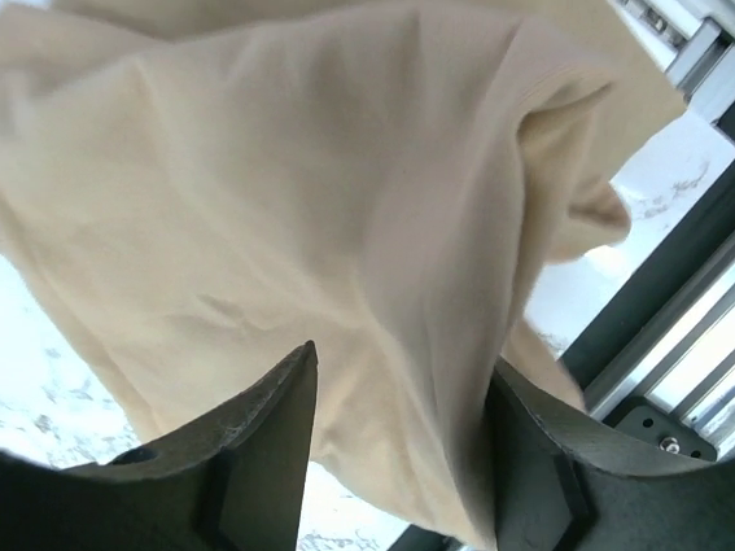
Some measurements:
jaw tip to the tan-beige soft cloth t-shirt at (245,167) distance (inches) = 3.7
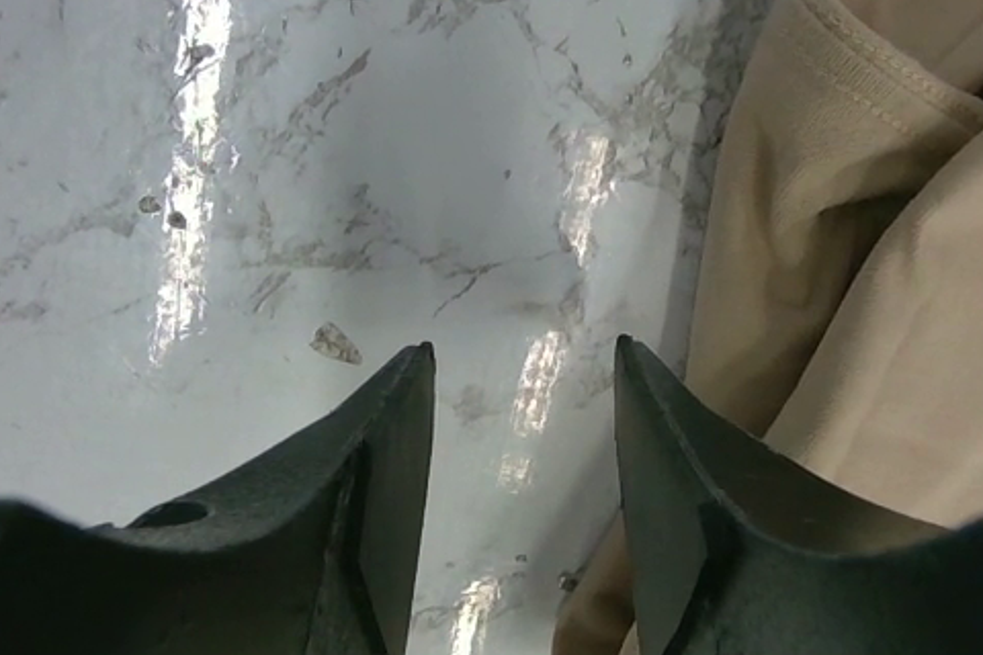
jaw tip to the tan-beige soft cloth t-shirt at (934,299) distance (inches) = 3.0
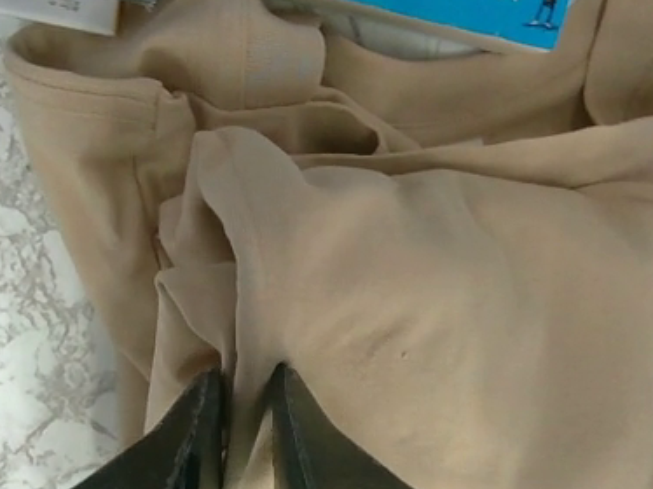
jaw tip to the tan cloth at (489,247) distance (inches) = 3.4
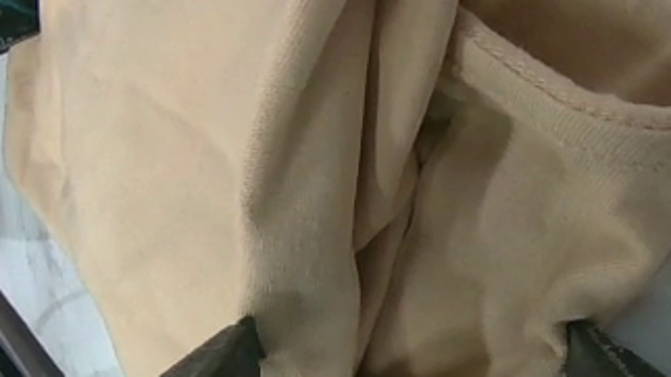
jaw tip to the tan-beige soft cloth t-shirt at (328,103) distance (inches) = 1.8
